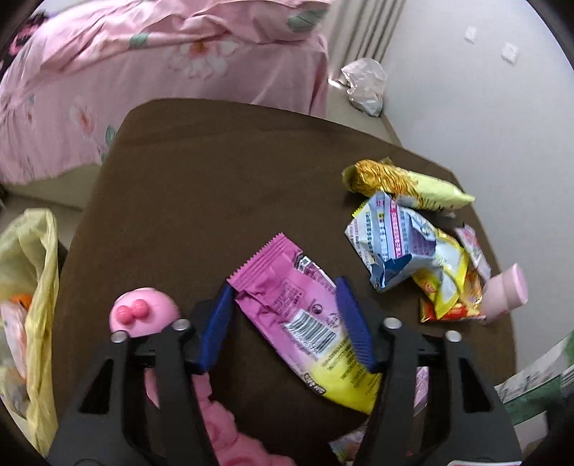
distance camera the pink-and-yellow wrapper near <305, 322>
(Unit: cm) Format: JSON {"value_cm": 11.0}
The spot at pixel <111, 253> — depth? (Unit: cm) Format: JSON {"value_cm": 11.1}
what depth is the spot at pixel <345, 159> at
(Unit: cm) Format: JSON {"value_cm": 22.9}
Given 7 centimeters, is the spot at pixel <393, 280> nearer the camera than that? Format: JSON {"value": false}
